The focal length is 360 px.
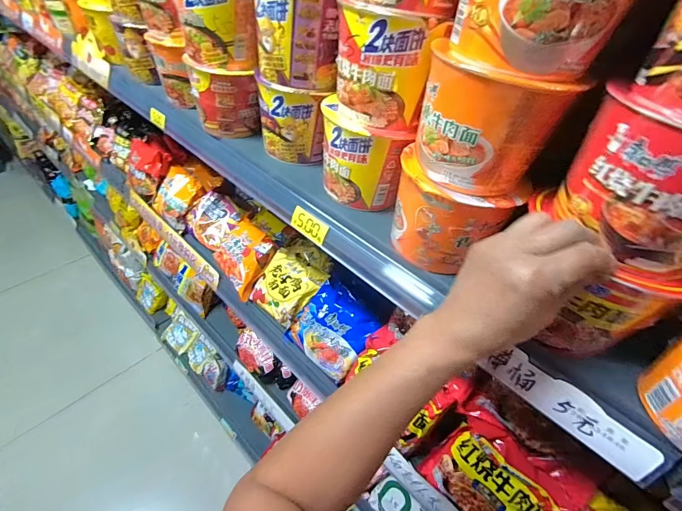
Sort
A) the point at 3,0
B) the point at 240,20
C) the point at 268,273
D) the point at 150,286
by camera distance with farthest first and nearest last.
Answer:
the point at 150,286
the point at 3,0
the point at 268,273
the point at 240,20

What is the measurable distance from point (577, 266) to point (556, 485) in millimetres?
401

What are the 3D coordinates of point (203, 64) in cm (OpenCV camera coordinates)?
(-20.3, -27.7, 51.5)

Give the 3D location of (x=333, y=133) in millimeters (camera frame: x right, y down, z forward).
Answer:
(-12, -146, 437)

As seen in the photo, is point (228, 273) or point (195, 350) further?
point (195, 350)

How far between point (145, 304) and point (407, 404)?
1.61 m

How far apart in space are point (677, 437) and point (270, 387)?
0.89 metres

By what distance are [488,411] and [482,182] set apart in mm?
347

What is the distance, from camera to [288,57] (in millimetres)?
449

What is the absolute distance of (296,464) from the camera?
29.9cm

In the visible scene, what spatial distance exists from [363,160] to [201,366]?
4.206ft

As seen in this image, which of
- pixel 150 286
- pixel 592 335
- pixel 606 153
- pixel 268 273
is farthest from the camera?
pixel 150 286

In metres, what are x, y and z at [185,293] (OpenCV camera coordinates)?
(-0.516, 0.125, 1.154)

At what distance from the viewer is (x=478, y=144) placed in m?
0.32

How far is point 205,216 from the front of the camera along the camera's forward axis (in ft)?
2.95

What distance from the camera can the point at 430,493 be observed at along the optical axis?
0.59m

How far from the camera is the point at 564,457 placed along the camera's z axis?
503mm

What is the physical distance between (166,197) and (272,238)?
35.2cm

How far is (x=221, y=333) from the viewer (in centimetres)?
114.5

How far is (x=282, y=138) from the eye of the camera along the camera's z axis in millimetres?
528

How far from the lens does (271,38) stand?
442 millimetres

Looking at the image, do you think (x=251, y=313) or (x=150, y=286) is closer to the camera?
(x=251, y=313)

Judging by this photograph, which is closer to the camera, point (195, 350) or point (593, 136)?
point (593, 136)
